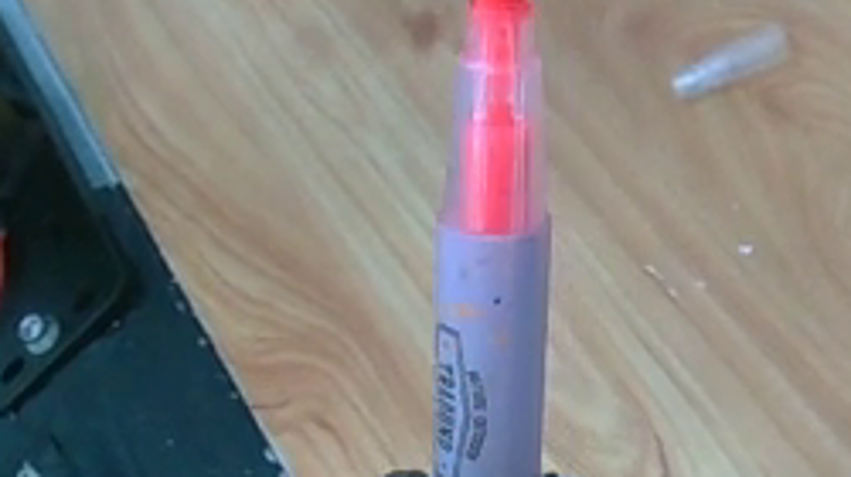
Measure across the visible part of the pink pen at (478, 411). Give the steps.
Actual size ≈ 1.0 cm
Edge pixels: (438, 411), (543, 413)
Size in pixels = √((543 - 438)² + (413 - 411)²) = 105 px
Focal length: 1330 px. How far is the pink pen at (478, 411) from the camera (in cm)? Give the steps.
Distance = focal length × actual size / size in pixels = 1330 × 1.0 / 105 = 12.7 cm
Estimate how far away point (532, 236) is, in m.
0.121
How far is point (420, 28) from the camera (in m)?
0.427
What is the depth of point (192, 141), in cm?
46.0
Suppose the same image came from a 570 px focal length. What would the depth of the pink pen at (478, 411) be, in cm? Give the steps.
Distance = focal length × actual size / size in pixels = 570 × 1.0 / 105 = 5.4 cm
